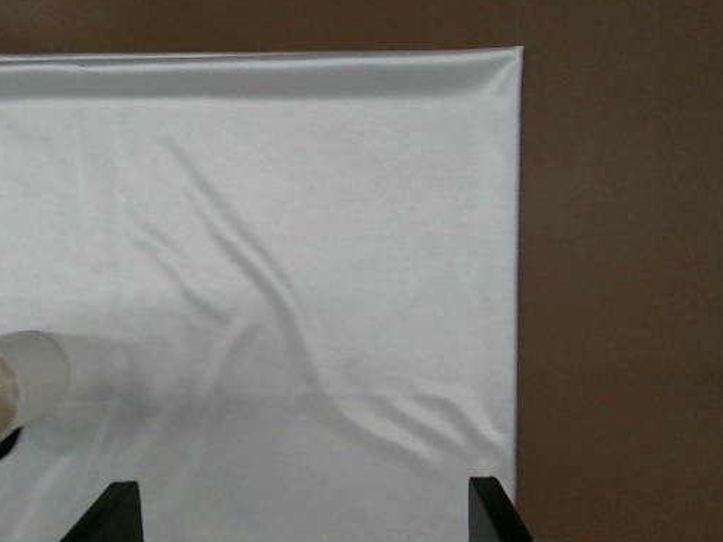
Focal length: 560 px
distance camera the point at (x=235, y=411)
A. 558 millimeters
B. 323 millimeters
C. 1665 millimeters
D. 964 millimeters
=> A.
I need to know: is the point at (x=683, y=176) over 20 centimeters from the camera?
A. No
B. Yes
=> B.
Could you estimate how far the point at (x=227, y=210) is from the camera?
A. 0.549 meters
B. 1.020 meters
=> A.
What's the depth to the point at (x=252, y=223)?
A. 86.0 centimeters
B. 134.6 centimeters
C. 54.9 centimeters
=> C.
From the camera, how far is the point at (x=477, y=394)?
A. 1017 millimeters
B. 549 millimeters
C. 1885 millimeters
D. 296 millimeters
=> B.
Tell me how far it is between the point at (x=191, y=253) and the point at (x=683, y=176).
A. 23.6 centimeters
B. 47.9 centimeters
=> B.
